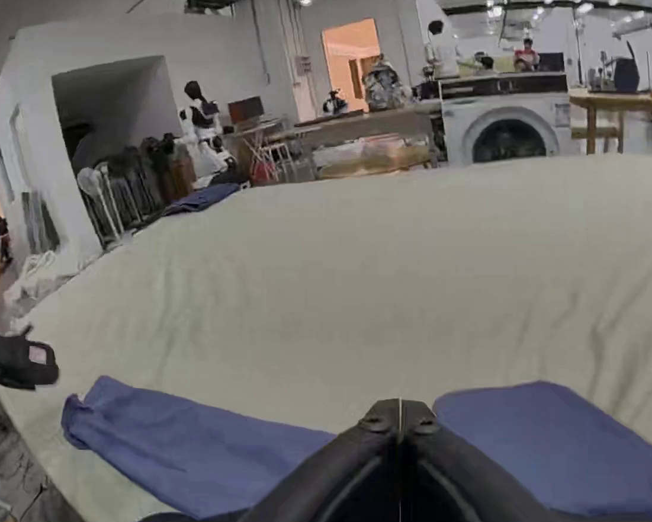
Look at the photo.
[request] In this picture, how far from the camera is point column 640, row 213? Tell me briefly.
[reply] Close to 442 mm.
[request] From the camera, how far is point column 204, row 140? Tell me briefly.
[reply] Looks like 3877 mm.
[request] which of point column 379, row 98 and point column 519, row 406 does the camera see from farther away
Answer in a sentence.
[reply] Point column 379, row 98 is deeper.
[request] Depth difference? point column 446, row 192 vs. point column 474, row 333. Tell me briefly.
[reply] 442 mm.
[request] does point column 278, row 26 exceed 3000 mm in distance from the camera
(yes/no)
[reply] Yes.
